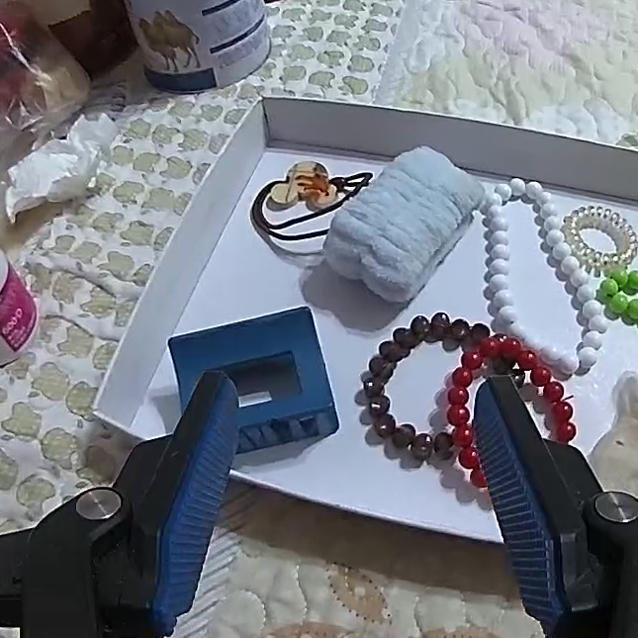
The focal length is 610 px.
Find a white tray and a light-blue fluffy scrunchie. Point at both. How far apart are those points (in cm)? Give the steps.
White tray: pixel (221, 272), depth ≈ 31.3 cm
Light-blue fluffy scrunchie: pixel (391, 236), depth ≈ 27.3 cm
Offset across the image ≈ 8.8 cm
Depth offset = 31.3 − 27.3 = 4.0 cm
Straight-line distance = √(offset across the image² + depth offset²) = √(8.8² + 4.0²) = 9.7 cm
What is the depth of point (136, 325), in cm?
26.1
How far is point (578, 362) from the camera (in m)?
0.262
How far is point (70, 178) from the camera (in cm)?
33.2
